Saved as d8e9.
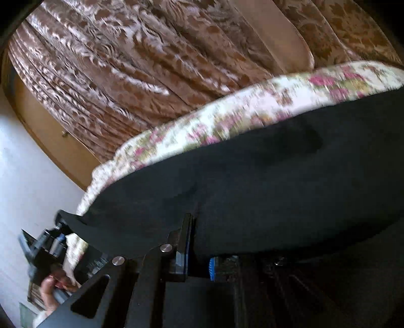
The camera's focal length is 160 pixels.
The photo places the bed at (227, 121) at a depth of thirty centimetres.
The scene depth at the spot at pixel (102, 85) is forty-four centimetres.
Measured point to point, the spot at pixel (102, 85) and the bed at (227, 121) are fifty-one centimetres apart.
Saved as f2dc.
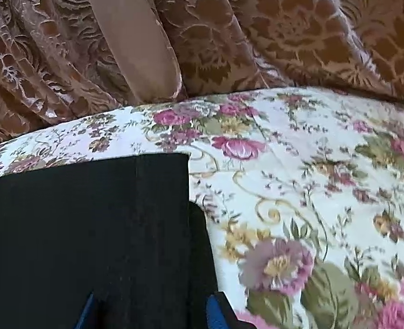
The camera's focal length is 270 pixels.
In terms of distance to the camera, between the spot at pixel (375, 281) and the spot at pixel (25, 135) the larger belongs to the spot at pixel (25, 135).
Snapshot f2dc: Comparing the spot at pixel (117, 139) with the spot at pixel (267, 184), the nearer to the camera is the spot at pixel (267, 184).
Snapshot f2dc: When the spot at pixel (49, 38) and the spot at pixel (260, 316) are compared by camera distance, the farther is the spot at pixel (49, 38).
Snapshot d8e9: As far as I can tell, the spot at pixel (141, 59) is thirty-six centimetres from the camera.
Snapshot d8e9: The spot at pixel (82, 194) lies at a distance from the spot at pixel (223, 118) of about one hundred eighty-two centimetres.
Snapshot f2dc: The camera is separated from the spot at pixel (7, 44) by forty-one centimetres.
